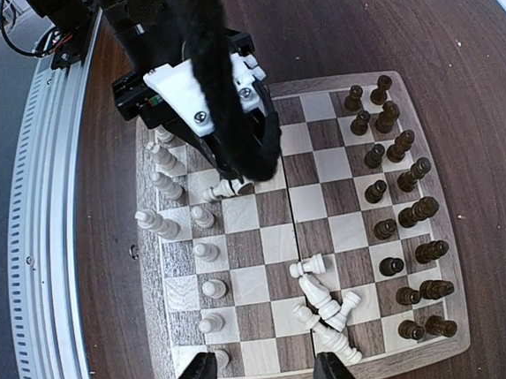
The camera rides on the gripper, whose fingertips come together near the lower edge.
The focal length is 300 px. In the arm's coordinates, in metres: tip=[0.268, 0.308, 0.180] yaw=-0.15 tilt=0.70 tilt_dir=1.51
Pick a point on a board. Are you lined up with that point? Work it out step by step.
Board: pixel (312, 210)
Spot straight below the gripper: (279, 325)
Gap right in the image: about 0.030 m
Gap up in the image: about 0.094 m
Image right, in the arm's axes = (cos(yaw), sin(yaw)) = (cos(-0.15), sin(-0.15)) = (0.989, -0.149)
Image up, in the arm's axes = (-sin(yaw), cos(yaw)) = (0.149, 0.989)
Move = gap right * image right + gap up * image up = 0.030 * (0.989, -0.149) + 0.094 * (0.149, 0.989) = (0.044, 0.088) m
Goal = tip + move = (0.268, 0.308) + (0.044, 0.088) = (0.312, 0.396) m
Length of the move = sqrt(0.044^2 + 0.088^2) = 0.098 m
Lined up (within 0.02 m)? 0.098 >= 0.02, so no
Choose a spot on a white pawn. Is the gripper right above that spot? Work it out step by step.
White pawn: pixel (162, 183)
Spot straight below the gripper: (279, 325)
Gap right in the image: about -0.097 m
Gap up in the image: about 0.120 m
Image right, in the arm's axes = (cos(yaw), sin(yaw)) = (cos(-0.15), sin(-0.15)) = (0.989, -0.149)
Image up, in the arm's axes = (-sin(yaw), cos(yaw)) = (0.149, 0.989)
Move = gap right * image right + gap up * image up = -0.097 * (0.989, -0.149) + 0.120 * (0.149, 0.989) = (-0.078, 0.133) m
Goal = tip + move = (0.268, 0.308) + (-0.078, 0.133) = (0.190, 0.441) m
Length of the move = sqrt((-0.078)^2 + 0.133^2) = 0.154 m
Lined up (within 0.02 m)? 0.154 >= 0.02, so no
